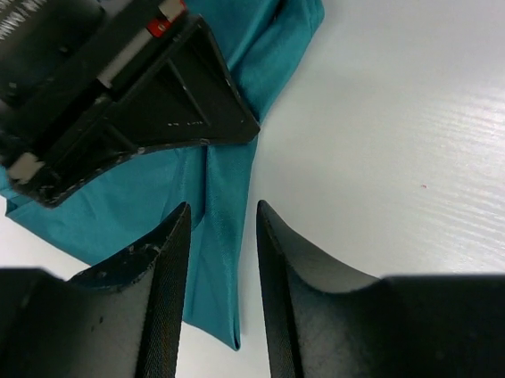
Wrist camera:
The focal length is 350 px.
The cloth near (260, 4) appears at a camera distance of 21 centimetres.
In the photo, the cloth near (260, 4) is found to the right of the gripper.
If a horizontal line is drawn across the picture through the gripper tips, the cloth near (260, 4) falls above it.
